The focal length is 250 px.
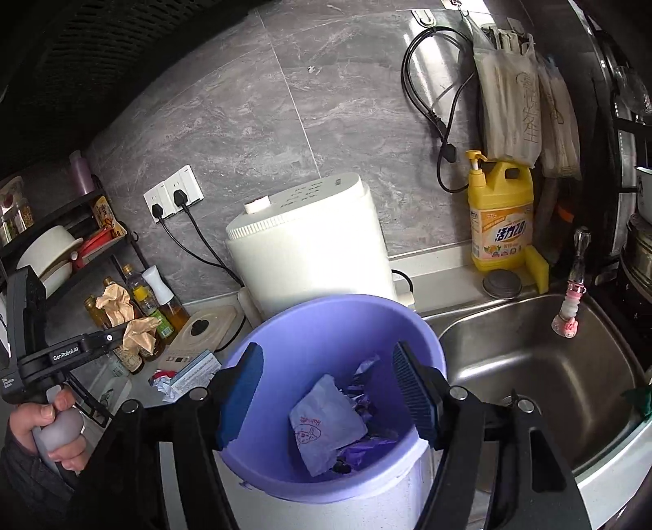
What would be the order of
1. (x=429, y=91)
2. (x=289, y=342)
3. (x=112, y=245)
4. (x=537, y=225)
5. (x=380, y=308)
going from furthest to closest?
(x=112, y=245), (x=537, y=225), (x=429, y=91), (x=289, y=342), (x=380, y=308)

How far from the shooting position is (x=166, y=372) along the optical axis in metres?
0.41

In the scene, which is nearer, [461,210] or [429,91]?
[429,91]

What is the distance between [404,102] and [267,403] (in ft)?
1.67

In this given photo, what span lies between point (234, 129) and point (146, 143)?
253mm

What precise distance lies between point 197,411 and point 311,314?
0.659 feet

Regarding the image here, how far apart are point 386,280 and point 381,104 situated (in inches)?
12.48

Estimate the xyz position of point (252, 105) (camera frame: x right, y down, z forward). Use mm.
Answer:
(-140, -332, 378)

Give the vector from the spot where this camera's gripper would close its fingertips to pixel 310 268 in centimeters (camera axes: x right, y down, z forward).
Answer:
(-1.9, -4.9, 15.3)

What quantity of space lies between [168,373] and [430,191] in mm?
635

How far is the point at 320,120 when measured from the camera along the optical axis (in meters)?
0.39

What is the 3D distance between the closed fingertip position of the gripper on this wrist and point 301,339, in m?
0.15

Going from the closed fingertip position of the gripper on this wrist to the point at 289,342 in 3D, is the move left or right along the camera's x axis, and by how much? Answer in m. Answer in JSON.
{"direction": "left", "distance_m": 0.041}

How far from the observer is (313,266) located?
281 mm

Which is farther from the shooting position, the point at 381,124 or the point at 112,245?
the point at 112,245

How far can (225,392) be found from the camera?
7.8cm

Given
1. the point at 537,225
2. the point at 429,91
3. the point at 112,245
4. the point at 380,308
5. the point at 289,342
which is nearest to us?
the point at 380,308

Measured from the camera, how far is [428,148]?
0.39 metres

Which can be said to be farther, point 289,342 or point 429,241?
point 429,241

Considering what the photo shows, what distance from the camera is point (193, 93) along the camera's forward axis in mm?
359

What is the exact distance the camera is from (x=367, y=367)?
267 millimetres

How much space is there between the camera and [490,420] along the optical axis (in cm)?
6.0

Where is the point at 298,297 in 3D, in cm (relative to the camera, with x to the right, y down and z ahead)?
(-3.3, 2.2, 30.1)

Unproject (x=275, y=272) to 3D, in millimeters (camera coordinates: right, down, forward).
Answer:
(-59, -9, 289)

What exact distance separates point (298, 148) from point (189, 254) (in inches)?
15.00

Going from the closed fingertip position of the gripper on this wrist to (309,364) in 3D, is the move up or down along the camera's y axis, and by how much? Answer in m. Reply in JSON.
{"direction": "down", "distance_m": 0.063}

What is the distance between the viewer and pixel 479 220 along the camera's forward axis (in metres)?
0.38
